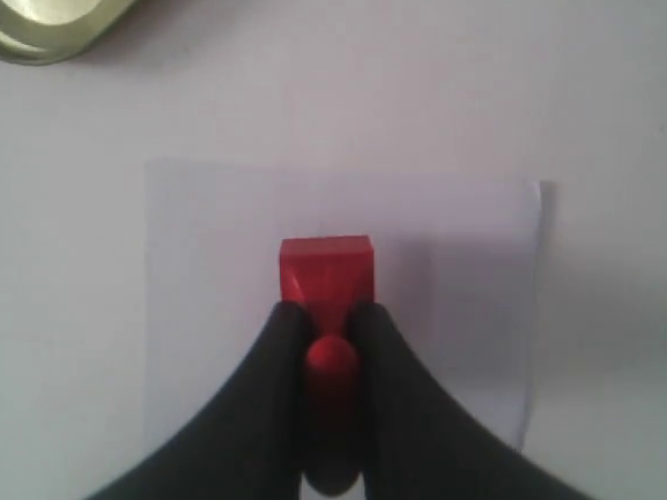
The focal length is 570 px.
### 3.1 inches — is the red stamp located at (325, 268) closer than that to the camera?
no

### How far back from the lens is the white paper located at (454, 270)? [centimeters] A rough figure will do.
16 centimeters

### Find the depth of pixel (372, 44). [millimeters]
155 millimeters

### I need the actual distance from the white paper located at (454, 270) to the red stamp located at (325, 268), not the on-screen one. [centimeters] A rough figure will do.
6 centimeters

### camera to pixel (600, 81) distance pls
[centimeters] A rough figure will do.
16 centimeters

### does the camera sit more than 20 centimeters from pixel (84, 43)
no

